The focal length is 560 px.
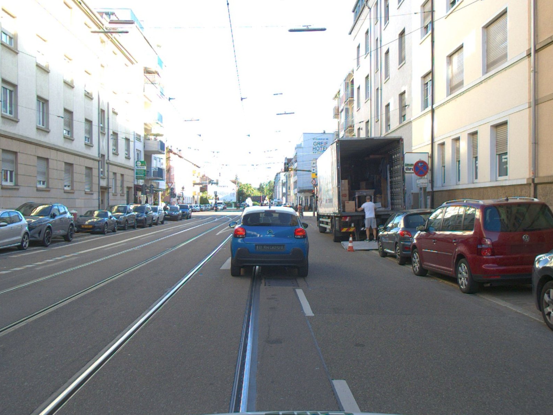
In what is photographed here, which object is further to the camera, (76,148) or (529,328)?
(76,148)

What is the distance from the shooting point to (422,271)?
41.8 feet

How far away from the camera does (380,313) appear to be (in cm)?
799

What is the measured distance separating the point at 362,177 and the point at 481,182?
9.01m

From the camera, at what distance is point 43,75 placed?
31612 mm

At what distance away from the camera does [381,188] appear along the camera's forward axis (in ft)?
82.3

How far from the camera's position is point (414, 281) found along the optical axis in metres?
11.5

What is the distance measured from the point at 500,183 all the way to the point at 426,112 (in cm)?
872

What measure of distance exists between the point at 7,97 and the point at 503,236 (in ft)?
83.7

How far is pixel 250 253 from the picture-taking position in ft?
37.2

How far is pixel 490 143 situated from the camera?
18.6 meters

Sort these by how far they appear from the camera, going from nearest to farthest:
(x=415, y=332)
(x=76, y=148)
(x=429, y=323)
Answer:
(x=415, y=332) → (x=429, y=323) → (x=76, y=148)

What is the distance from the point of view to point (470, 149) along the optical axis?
2066 centimetres

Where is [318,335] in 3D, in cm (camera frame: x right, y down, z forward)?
(50, 144, 660)

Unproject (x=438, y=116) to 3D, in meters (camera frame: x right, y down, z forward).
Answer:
(7.02, -3.77, 24.10)

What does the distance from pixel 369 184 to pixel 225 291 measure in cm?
1583

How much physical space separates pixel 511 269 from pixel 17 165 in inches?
1015

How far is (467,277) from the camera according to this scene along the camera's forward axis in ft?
33.4

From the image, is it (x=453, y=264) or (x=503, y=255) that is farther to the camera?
(x=453, y=264)

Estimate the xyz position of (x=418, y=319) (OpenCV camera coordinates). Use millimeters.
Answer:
(1946, 1459, 7630)

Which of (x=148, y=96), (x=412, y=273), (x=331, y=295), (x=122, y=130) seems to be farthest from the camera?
(x=148, y=96)

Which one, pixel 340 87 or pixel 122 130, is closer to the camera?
pixel 122 130

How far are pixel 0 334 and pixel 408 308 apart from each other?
218 inches
